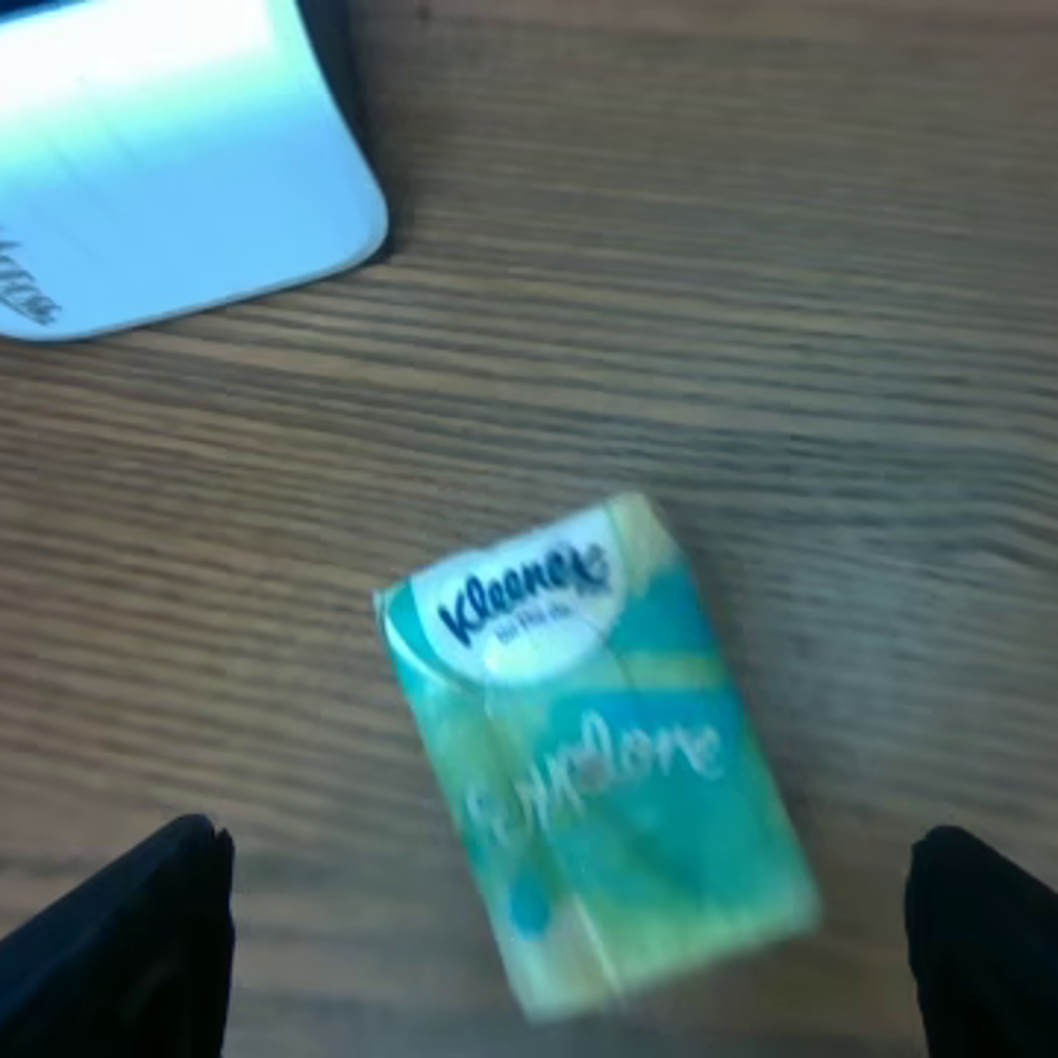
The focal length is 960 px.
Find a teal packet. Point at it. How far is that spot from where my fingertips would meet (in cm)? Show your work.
Where the fingertips would meet: at (592, 875), depth ~ 9.5 cm
Teal packet: at (606, 780), depth ~ 15.1 cm
Forward = object depth - fingertip depth = 15.1 - 9.5 = 5.6 cm
Right of the fingertips ~ 0.2 cm
Down from the fingertips ~ 0.6 cm
Distance = sqrt(forward**2 + right**2 + down**2) = sqrt(5.6**2 + 0.2**2 + 0.6**2) = 5.6 cm
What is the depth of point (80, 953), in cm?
6.4
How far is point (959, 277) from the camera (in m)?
0.185
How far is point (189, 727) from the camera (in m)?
0.188
